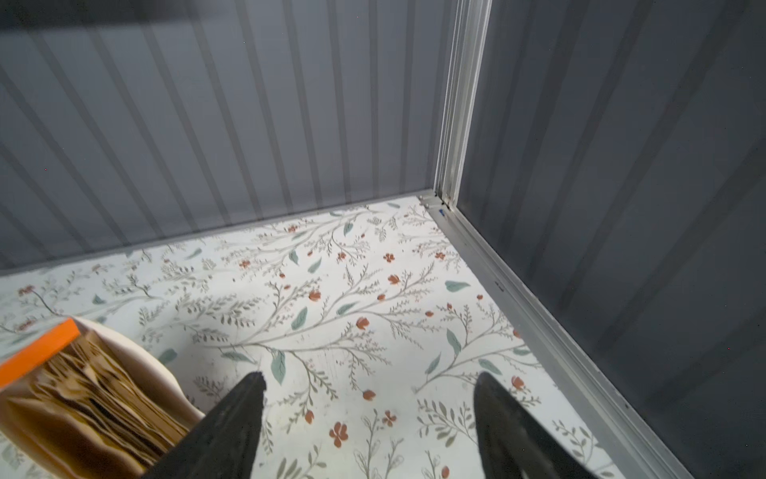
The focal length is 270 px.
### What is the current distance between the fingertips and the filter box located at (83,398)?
about 20.7 cm

